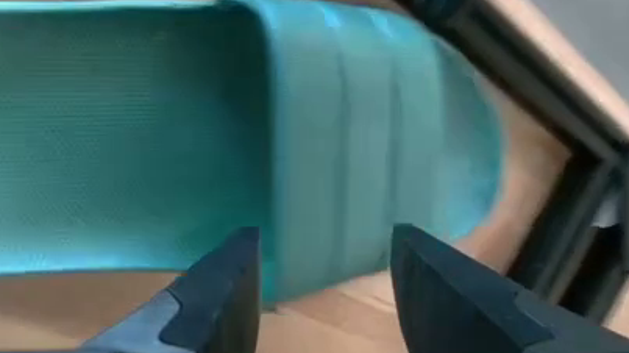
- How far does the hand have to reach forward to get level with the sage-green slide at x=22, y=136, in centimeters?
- Something like 5.8 centimeters.
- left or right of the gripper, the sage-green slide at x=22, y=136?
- Left, as far as I can tell.
